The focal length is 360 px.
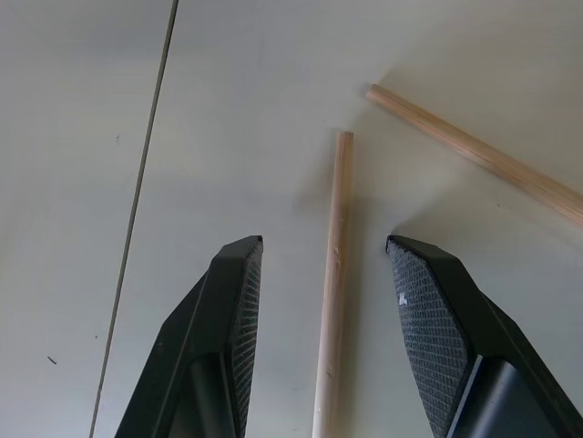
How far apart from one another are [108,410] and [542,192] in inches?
6.59

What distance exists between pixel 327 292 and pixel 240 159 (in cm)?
5.1

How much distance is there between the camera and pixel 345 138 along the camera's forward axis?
109mm

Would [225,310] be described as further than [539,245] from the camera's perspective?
No

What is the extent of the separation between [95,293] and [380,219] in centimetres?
11.3

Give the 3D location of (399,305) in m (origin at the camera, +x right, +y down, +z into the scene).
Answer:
(0.032, 0.025, 0.106)

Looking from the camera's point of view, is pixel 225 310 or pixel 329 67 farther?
pixel 329 67

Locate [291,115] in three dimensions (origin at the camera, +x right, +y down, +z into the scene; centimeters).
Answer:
(0.0, -3.3, 11.4)

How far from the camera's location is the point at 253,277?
0.097 m

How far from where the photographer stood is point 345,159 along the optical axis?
0.109m

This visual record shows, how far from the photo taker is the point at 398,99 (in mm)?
104

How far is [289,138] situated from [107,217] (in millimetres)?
78

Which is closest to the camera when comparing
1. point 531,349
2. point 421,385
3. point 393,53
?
point 531,349

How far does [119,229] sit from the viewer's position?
0.449ft

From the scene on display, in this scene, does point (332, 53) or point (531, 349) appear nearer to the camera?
point (531, 349)

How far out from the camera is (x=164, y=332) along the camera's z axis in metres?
0.066

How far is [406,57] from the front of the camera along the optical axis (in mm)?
104

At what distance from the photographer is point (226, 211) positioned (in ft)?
0.399

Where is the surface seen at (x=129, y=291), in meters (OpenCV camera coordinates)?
(-0.062, 0.027, 0.137)

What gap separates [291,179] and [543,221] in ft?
0.232

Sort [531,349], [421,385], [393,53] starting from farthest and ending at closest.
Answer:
[393,53]
[421,385]
[531,349]

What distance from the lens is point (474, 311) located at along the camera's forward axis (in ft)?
0.216

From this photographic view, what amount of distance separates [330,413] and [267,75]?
10.7 centimetres
